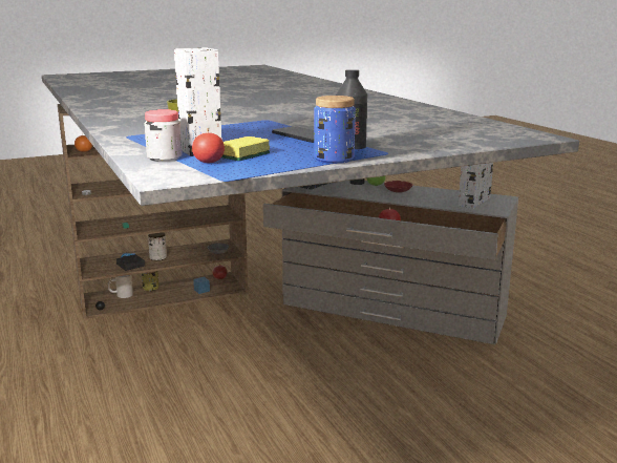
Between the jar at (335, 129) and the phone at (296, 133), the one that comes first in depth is the jar.
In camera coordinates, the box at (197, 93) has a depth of 1.4 m.
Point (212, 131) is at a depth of 1.4 m.
